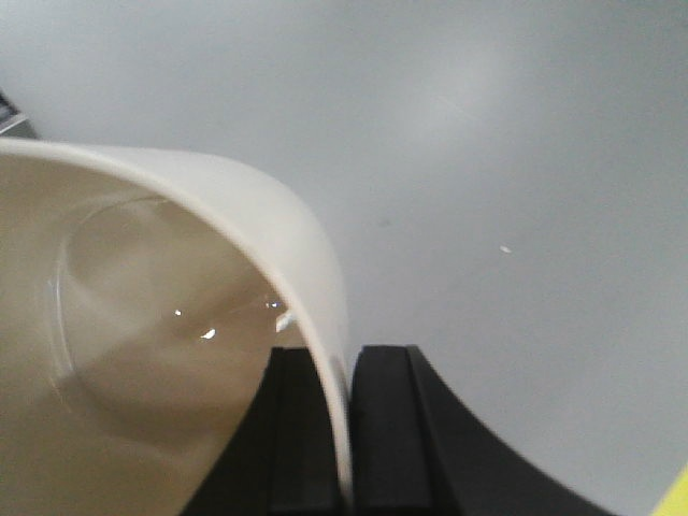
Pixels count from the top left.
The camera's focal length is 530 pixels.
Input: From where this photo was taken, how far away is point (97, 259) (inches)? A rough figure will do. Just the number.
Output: 7
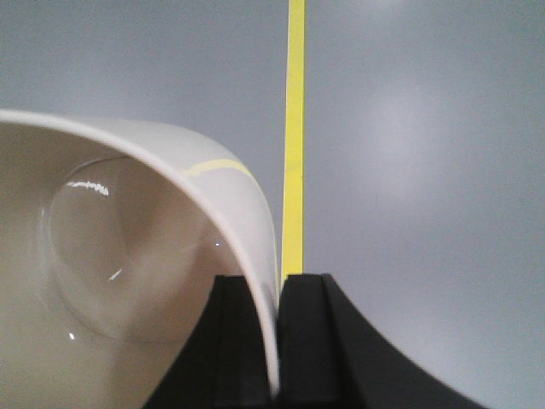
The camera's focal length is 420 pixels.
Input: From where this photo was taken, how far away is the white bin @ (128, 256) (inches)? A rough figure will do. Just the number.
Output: 8
